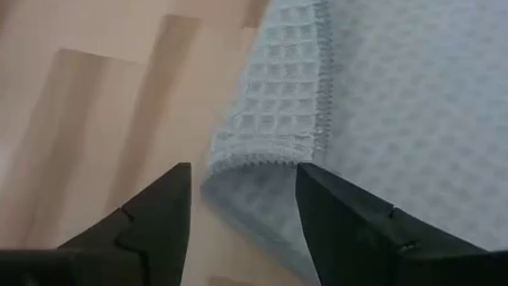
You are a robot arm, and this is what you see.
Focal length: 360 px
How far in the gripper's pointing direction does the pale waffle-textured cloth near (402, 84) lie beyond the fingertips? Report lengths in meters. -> It's 0.043 m.
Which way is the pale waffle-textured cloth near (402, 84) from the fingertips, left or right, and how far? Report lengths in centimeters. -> For the pale waffle-textured cloth near (402, 84): 6.6 cm right.
